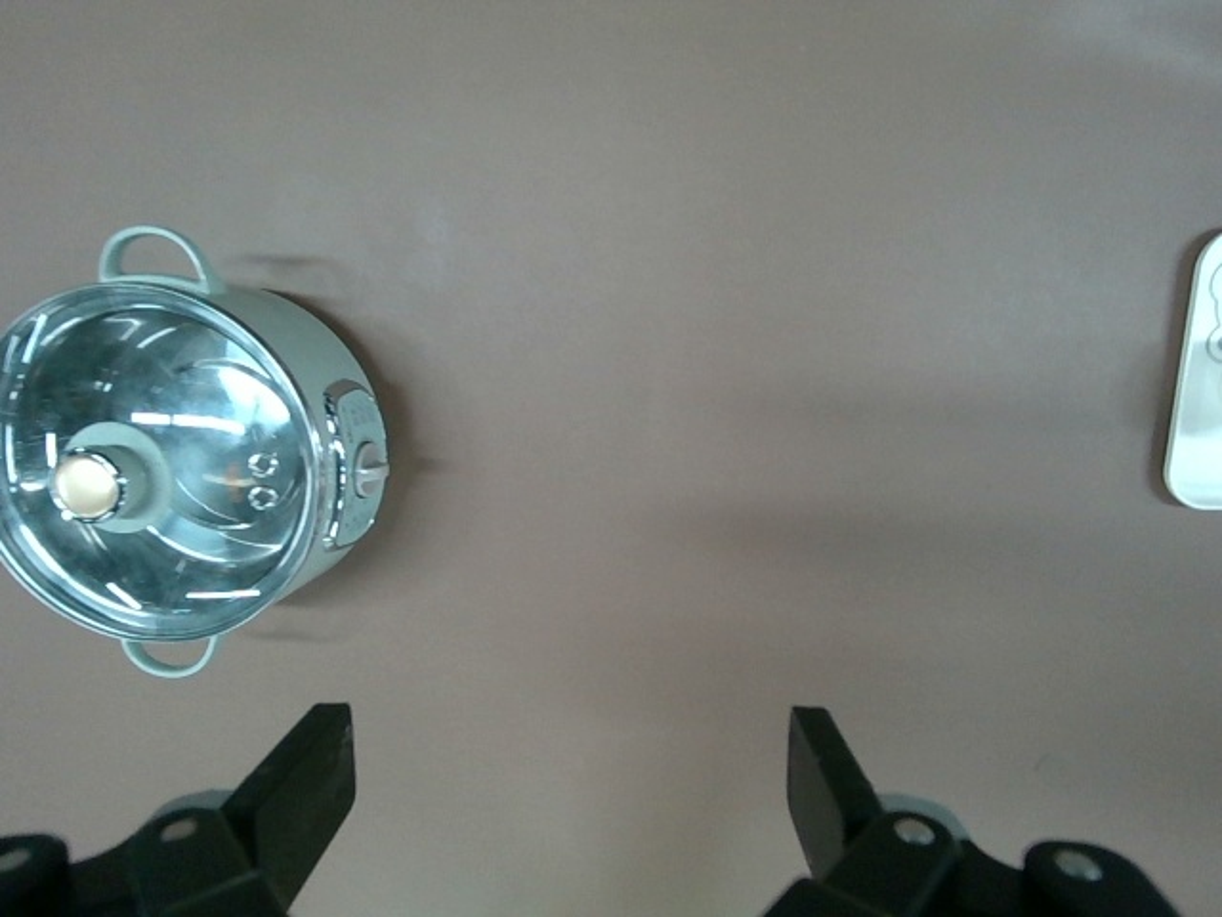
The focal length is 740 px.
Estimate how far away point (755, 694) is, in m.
0.642
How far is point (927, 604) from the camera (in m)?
0.624
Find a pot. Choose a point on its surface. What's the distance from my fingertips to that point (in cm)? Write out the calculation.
Where the fingertips would meet: at (570, 746), depth: about 16.4 cm
Pot: at (193, 430), depth: about 55.5 cm
Ahead = object depth - fingertip depth = 55.5 - 16.4 = 39.1 cm
Right of the fingertips: about -30.9 cm
Down from the fingertips: about -8.9 cm
Total distance = sqrt(ahead^2 + right^2 + down^2) = sqrt(39.1^2 + (-30.9)^2 + (-8.9)^2) = 50.6 cm
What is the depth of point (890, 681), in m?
0.636
